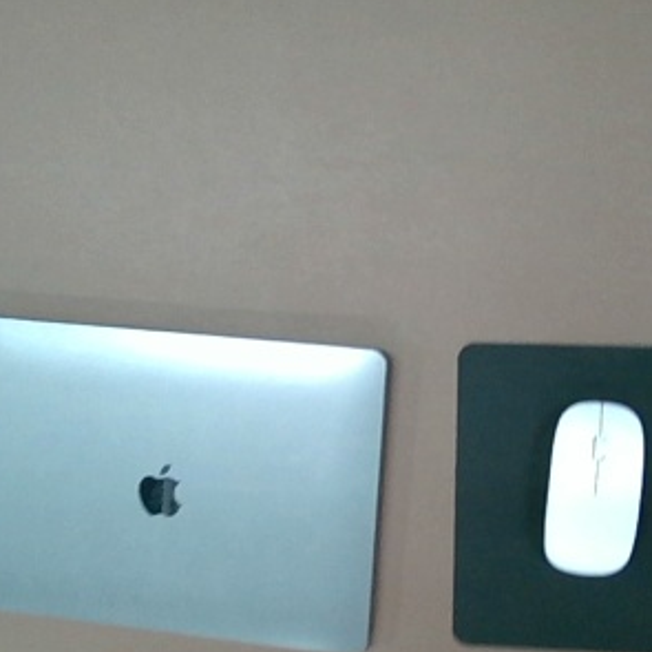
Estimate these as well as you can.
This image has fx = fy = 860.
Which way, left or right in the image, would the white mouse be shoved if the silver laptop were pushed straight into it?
Right.
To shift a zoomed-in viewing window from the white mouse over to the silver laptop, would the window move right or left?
Left.
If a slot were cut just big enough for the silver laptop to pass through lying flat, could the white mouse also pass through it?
Yes.
